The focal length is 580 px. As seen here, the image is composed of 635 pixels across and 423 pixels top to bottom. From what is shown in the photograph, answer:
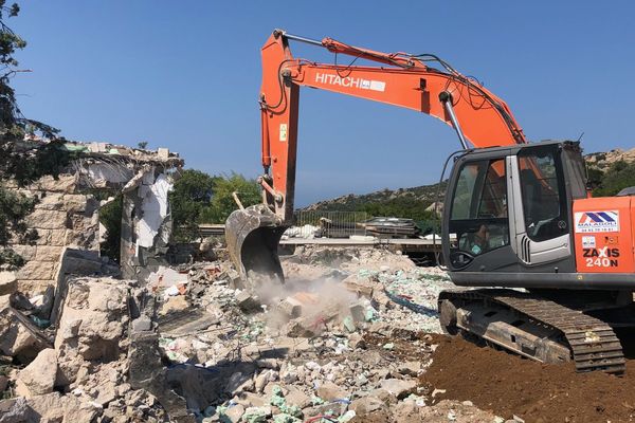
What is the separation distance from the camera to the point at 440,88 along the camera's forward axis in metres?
8.02

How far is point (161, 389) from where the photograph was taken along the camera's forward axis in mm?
4699

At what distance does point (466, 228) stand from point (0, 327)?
4.89 m

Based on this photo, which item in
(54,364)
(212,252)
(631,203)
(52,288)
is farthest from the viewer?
(212,252)

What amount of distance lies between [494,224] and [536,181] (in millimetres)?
654

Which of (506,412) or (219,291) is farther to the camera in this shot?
(219,291)

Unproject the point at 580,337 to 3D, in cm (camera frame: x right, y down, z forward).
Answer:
(244, 117, 542)

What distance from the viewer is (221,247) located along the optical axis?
1568 centimetres

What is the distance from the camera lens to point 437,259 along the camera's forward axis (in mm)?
7414

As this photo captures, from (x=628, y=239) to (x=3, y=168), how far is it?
252 inches

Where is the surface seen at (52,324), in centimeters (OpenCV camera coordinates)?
(-325, 138, 715)

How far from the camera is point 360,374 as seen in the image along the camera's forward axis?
6.45 meters

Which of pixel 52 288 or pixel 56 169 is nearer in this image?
pixel 56 169

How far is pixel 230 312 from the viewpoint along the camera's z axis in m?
9.07

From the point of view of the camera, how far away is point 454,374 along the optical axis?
6090 millimetres

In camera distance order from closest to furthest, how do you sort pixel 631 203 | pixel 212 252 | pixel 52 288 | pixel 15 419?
1. pixel 15 419
2. pixel 631 203
3. pixel 52 288
4. pixel 212 252

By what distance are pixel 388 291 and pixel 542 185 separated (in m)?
5.47

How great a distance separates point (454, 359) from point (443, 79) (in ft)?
12.3

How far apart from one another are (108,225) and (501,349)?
10593 millimetres

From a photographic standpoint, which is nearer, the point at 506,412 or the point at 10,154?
the point at 506,412

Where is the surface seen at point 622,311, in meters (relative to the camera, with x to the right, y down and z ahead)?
(3.45, 1.13, 6.60)

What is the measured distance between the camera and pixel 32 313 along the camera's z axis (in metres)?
7.55

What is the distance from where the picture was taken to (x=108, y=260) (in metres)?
12.7
